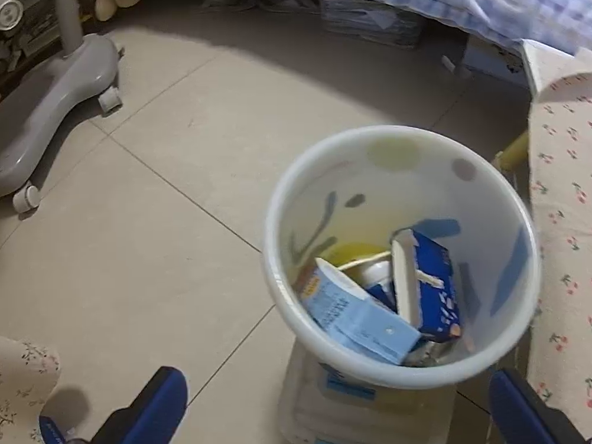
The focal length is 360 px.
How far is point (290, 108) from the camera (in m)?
0.71
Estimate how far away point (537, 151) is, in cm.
26.4
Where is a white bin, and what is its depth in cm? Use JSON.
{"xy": [363, 184], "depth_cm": 30.7}
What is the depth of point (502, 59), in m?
0.75
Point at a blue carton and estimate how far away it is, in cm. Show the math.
Position in the image: (425, 293)
Edges: (416, 231), (432, 341)
Span in the image = sqrt((432 - 416)^2 + (341 - 231)^2) = 111 px
True span ≈ 9.7 cm
Distance = focal length * true span / span in the image = 360 * 9.7 / 111 = 31.5 cm
